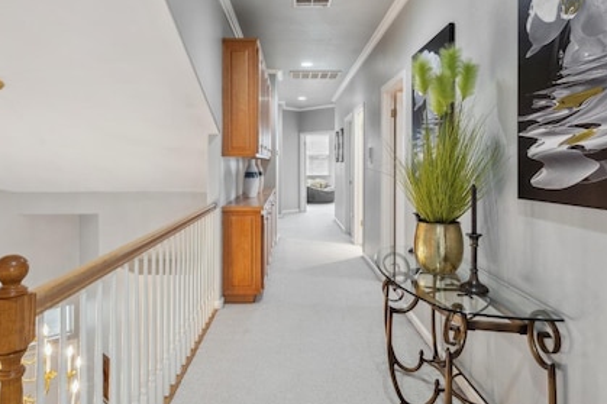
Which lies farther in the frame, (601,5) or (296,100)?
(296,100)

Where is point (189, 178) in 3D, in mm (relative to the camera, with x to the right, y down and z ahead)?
(-1198, -252, 4315)

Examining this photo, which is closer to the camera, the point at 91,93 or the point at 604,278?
the point at 604,278

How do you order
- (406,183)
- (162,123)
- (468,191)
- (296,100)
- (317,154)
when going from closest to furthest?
(468,191)
(406,183)
(162,123)
(296,100)
(317,154)

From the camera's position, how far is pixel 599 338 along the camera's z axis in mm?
1391

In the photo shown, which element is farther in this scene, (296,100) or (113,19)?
(296,100)

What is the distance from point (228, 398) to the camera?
226cm

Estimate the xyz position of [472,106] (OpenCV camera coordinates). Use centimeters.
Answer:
(89, -51, 220)

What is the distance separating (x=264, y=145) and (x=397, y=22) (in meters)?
1.85

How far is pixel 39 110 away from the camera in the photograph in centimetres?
291

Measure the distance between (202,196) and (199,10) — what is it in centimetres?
239

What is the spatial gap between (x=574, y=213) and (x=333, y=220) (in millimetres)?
7403

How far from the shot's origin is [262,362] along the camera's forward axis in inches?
104

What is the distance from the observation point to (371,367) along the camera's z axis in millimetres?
2610

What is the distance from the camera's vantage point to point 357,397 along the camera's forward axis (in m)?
2.29

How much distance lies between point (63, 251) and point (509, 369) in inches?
205

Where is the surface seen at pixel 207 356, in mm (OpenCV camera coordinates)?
(-609, 969, 2718)

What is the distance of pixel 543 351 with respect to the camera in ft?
5.18

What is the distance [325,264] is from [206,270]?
7.20 ft

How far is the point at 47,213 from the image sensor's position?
188 inches

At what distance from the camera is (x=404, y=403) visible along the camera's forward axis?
213 cm

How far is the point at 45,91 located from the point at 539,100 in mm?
2857

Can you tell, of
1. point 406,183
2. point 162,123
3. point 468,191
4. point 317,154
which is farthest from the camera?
point 317,154
